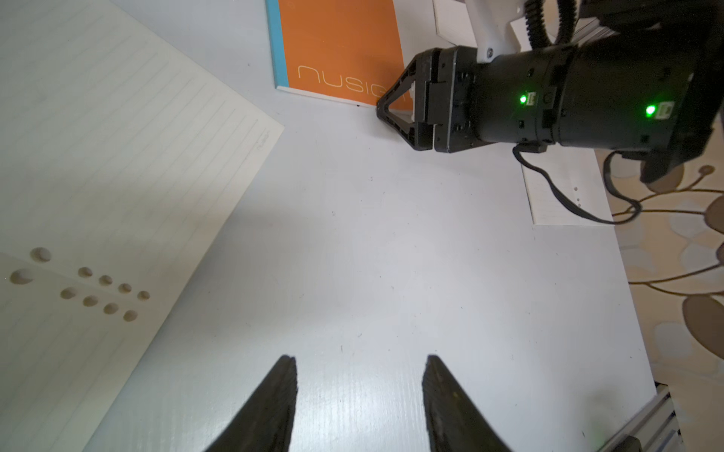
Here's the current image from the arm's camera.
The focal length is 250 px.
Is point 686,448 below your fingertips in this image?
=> yes
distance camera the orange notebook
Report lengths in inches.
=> 9.9
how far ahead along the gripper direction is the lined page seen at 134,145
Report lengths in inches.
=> 3.9
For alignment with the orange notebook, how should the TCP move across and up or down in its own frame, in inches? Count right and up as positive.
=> [-1.0, +5.1]
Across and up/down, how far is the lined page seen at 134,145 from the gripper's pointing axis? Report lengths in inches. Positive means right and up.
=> [-5.6, +2.3]
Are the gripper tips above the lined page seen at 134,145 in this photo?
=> no
